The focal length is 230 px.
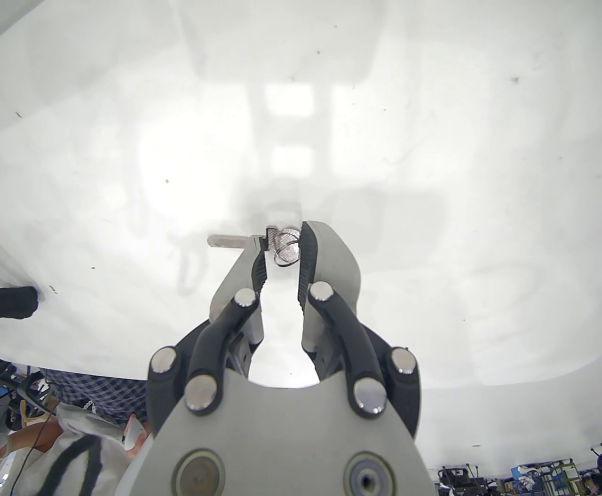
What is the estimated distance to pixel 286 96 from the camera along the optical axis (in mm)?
91

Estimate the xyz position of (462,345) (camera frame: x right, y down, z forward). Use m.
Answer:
(0.155, 0.095, 0.193)

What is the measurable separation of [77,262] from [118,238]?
0.06 meters

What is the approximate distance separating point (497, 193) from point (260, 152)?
0.12 meters

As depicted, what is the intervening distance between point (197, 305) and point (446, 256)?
7.54 inches

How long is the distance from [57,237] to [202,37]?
17.6 centimetres

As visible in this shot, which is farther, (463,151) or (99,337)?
(99,337)

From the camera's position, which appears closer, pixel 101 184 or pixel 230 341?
pixel 230 341

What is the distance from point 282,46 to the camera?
0.264 feet

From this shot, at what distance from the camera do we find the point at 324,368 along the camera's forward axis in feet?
0.26

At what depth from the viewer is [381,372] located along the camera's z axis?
63 millimetres

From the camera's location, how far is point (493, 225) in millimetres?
116

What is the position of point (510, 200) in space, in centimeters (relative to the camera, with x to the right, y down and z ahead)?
(11.2, -2.0, 10.6)

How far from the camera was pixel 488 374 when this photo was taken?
21.8cm

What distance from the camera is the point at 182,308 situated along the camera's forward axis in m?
0.20

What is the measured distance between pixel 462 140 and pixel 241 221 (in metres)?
0.12

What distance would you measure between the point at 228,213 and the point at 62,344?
35.3 cm

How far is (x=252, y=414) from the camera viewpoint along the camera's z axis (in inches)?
2.16

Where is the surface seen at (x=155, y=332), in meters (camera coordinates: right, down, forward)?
(-0.142, 0.096, 0.230)

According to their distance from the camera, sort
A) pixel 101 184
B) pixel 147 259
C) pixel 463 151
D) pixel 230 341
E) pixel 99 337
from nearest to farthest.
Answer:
1. pixel 230 341
2. pixel 463 151
3. pixel 101 184
4. pixel 147 259
5. pixel 99 337

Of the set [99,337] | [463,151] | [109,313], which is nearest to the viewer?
[463,151]

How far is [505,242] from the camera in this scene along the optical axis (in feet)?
0.40

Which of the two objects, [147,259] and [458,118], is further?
[147,259]
